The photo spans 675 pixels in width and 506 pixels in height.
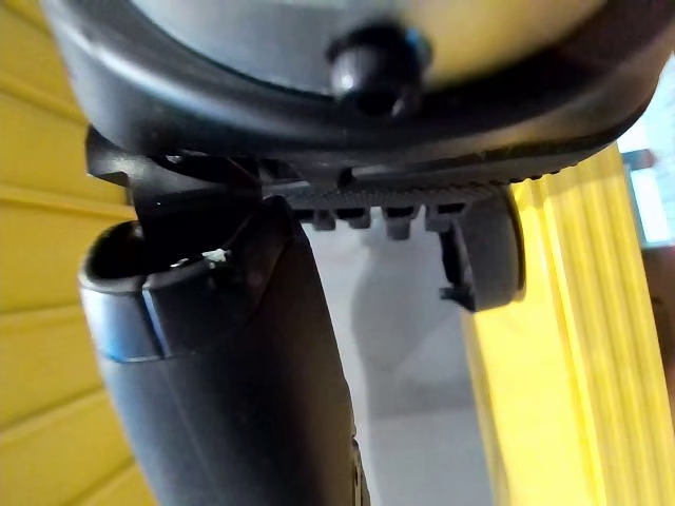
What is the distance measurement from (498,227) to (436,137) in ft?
0.413

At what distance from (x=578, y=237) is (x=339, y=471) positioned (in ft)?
0.477

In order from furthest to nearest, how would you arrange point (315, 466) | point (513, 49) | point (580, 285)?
point (580, 285) > point (315, 466) > point (513, 49)

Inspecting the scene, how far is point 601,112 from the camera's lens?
0.060m

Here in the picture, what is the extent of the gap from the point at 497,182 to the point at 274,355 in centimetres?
6.7

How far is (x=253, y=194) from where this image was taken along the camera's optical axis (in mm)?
75

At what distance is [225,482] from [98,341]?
0.123 feet

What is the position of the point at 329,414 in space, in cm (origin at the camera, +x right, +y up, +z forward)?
(-0.4, -3.9, 8.0)

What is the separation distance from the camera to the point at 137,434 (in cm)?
6.4

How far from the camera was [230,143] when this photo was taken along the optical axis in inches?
2.41

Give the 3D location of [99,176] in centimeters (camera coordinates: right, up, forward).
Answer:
(-6.4, 2.2, 8.4)

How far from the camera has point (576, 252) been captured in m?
0.151

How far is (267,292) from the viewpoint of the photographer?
6.1 cm

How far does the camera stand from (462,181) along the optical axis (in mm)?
80

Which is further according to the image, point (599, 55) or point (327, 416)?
point (327, 416)

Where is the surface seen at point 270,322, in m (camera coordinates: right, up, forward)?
(-0.014, -0.012, 0.061)

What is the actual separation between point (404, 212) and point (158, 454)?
8.7 centimetres

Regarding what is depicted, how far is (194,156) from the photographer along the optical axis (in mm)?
67

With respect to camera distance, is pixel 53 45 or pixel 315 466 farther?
pixel 53 45

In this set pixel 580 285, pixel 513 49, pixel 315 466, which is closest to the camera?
pixel 513 49

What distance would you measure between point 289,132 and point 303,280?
33 mm

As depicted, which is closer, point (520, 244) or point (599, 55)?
point (599, 55)

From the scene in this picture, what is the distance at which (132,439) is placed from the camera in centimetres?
6.8
